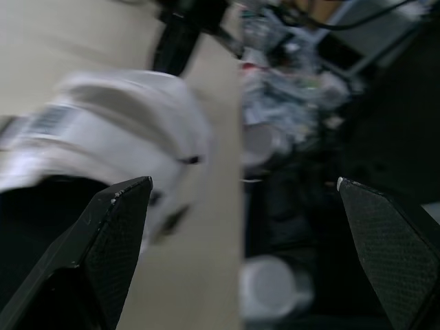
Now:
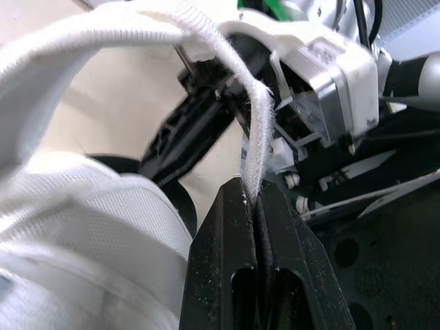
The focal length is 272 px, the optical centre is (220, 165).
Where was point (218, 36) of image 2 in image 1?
out of view
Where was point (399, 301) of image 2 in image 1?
[388, 151]
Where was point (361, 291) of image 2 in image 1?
[363, 157]
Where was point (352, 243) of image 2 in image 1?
[354, 122]
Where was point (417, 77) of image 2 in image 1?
out of view
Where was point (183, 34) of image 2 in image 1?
out of view
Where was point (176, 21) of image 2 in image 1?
out of view
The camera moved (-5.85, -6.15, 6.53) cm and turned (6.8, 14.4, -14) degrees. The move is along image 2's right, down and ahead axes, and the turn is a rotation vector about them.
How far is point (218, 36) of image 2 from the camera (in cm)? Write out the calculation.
Same point in image 1: out of view, so can't triangulate
Depth ~ 7.1 cm
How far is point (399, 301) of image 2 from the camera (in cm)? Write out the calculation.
Same point in image 1: (388, 151)
Lens distortion: small
Corrected for the turn = (388, 151) rotated by (-6.8, -14.4, 14) degrees = (301, 212)
Parallax in x = 301 - 399 = -98 px
Pixels from centre = 301 - 220 = 81 px
Depth = (focal length * move right - pixels from centre * move ahead) / parallax = (272 * (-5.85) - 81 * 6.53) / (-98) = (-1591.2 - 528.93) / (-98) = -2120.13 / (-98) = 21.6 cm
